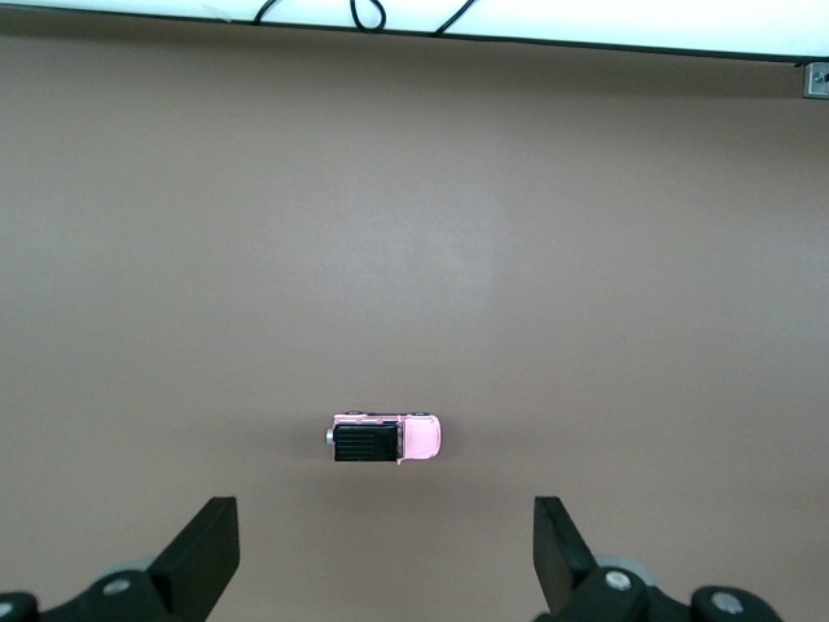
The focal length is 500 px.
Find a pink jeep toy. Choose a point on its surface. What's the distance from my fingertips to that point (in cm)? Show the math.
Where the fingertips would meet: pixel (387, 506), depth ≈ 16.4 cm
Pink jeep toy: pixel (364, 437), depth ≈ 56.2 cm
Forward = object depth - fingertip depth = 56.2 - 16.4 = 39.8 cm
Right of the fingertips ≈ -5.0 cm
Down from the fingertips ≈ 7.3 cm
Distance = √(forward² + right² + down²) = √(39.8² + (-5.0)² + 7.3²) = 40.8 cm
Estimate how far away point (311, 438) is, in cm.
60.9
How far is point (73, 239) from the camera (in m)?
0.60
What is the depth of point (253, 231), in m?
0.61
